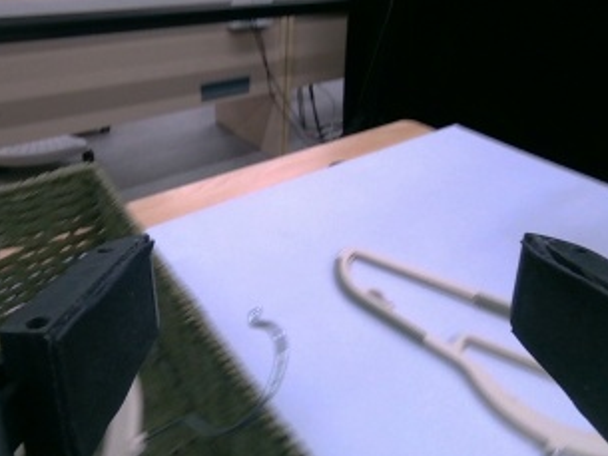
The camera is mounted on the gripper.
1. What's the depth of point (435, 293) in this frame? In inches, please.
16
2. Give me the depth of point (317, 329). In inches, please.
14
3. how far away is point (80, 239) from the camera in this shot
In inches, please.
14
